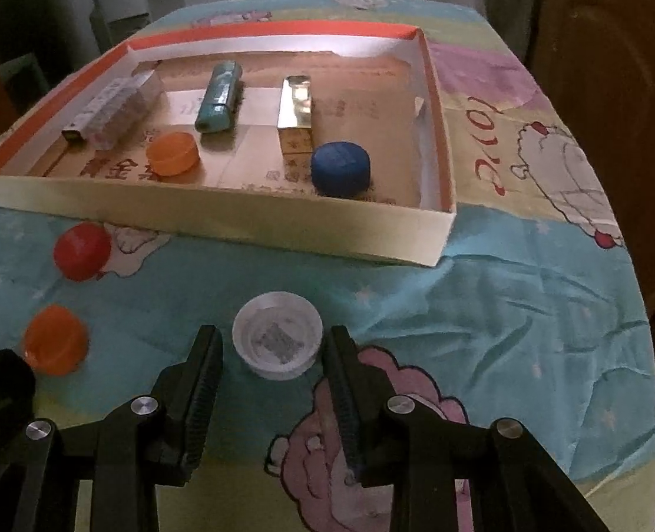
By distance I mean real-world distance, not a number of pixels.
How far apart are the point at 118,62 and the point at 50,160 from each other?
14.6cm

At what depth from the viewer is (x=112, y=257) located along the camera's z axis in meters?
0.154

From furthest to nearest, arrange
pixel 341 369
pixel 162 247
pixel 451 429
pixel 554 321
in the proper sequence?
1. pixel 162 247
2. pixel 554 321
3. pixel 341 369
4. pixel 451 429

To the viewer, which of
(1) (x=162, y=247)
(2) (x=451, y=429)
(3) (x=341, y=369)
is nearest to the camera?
(2) (x=451, y=429)

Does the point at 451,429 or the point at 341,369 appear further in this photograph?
the point at 341,369

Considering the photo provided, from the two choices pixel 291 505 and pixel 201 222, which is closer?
pixel 291 505

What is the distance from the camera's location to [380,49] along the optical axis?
27.1cm

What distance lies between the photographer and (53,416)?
106 millimetres

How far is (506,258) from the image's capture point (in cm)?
15.3

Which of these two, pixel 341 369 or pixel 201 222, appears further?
pixel 201 222

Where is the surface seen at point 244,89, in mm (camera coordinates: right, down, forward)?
(-58, -129, 240)

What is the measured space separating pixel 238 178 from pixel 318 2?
42.7 cm

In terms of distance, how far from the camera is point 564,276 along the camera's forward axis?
147 millimetres

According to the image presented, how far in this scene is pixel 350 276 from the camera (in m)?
0.145

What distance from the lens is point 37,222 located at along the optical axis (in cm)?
17.2

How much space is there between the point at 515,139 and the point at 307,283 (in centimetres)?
17.6

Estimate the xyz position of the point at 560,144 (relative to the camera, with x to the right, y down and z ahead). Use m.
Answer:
(0.170, -0.081, 0.210)

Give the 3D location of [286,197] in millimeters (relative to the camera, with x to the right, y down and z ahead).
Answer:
(-15, -25, 130)

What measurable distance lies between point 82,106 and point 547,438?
39.4 centimetres

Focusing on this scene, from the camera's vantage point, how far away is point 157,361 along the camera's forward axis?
125mm

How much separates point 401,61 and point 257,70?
0.396 feet

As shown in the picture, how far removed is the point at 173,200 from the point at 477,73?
0.920ft

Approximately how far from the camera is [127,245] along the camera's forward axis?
0.515 ft
